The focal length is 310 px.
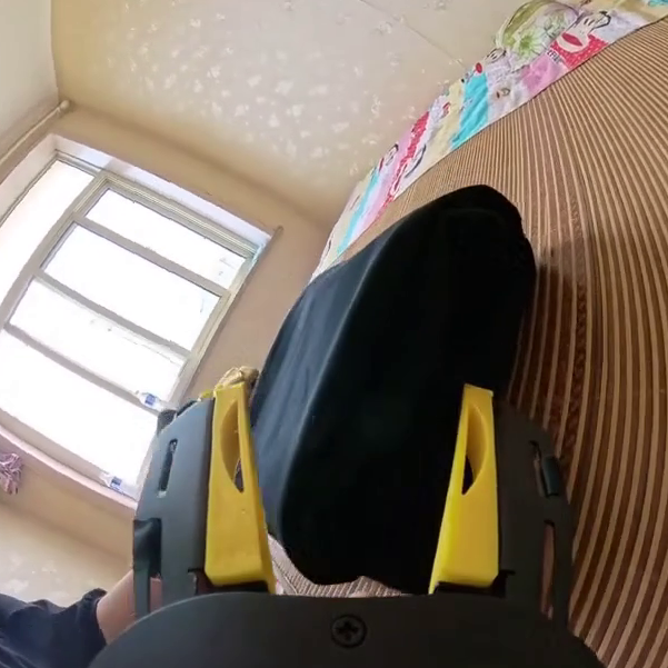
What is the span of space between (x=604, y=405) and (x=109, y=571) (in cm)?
196.3

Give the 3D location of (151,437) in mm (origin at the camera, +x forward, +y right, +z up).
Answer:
(1562, -1064, -551)

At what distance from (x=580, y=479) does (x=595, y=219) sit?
195 millimetres

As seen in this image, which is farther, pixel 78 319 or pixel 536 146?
pixel 78 319

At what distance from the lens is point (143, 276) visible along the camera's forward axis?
1824 millimetres

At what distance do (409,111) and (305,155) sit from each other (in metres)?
0.66

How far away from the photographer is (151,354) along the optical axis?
171.0cm

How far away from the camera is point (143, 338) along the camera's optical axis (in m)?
1.70

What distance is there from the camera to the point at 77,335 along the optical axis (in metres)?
1.56

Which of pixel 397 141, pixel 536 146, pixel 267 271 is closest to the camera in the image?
pixel 536 146

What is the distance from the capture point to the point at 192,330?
1.85 metres

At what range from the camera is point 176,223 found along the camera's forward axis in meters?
2.00

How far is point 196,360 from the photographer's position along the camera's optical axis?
1657 millimetres

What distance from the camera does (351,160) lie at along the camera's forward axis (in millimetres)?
1597

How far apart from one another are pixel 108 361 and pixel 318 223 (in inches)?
62.87

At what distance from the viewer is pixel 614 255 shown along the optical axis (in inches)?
6.19

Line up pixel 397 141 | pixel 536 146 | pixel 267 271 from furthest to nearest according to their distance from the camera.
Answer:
pixel 267 271 > pixel 397 141 > pixel 536 146

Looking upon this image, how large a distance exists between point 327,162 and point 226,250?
897 mm

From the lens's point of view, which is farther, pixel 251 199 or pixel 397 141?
pixel 251 199

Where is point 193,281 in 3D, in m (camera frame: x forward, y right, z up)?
(1.918, -0.897, 0.358)

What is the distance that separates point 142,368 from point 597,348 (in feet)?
6.58

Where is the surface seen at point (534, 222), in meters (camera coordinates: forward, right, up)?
(0.252, 0.183, 0.112)

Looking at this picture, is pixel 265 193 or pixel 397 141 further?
pixel 265 193
